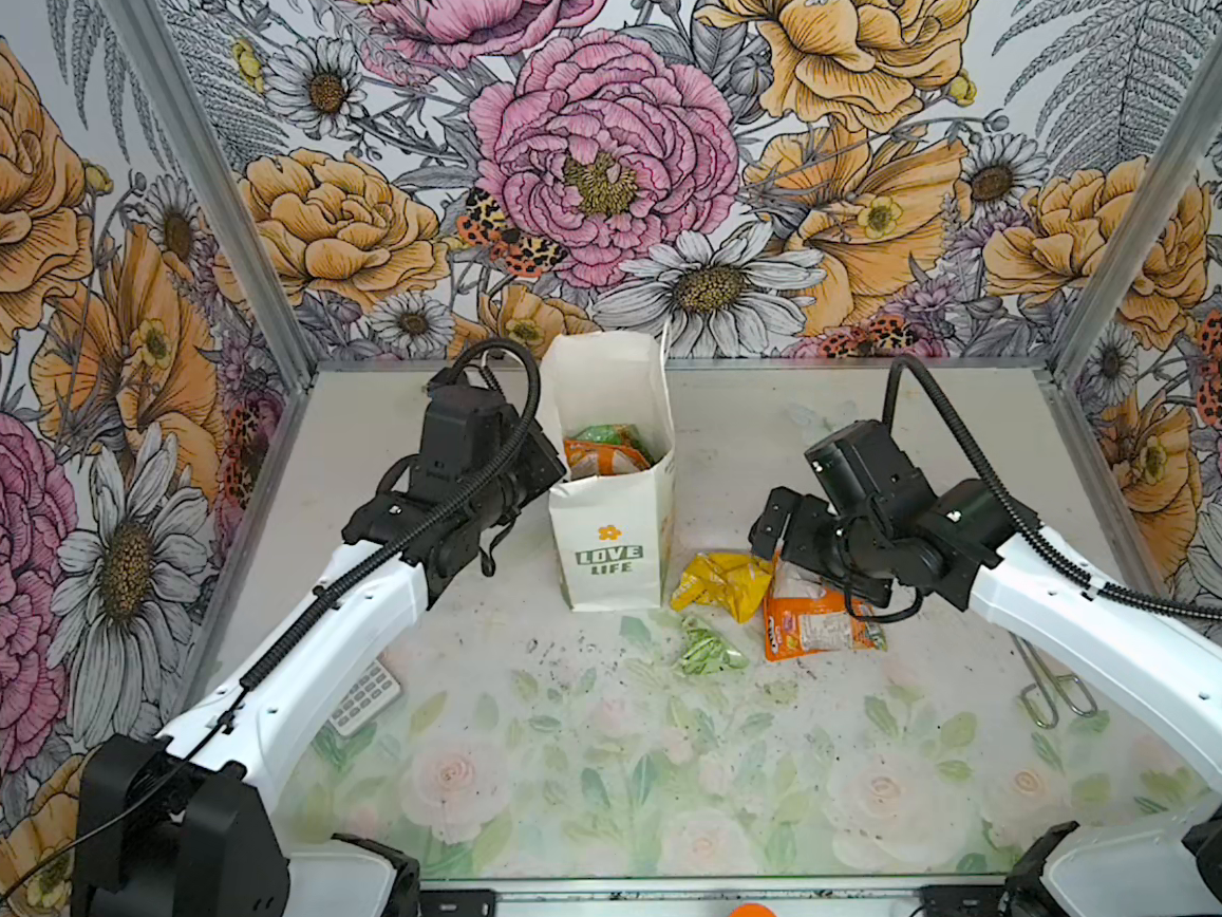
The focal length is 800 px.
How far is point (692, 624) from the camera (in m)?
0.944
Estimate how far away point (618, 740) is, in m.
0.877
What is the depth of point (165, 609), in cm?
93.4
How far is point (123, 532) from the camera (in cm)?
86.2
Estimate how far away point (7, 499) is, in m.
0.705
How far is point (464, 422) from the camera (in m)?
0.606
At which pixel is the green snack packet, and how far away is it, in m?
(623, 434), 0.983 m
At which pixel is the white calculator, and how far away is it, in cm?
(377, 687), 89.6 cm
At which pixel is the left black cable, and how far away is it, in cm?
(536, 415), 62.5 cm
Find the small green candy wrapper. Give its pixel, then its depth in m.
(705, 651), 0.895 m
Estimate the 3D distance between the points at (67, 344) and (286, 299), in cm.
42.1
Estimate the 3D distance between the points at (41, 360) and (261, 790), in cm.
54.2
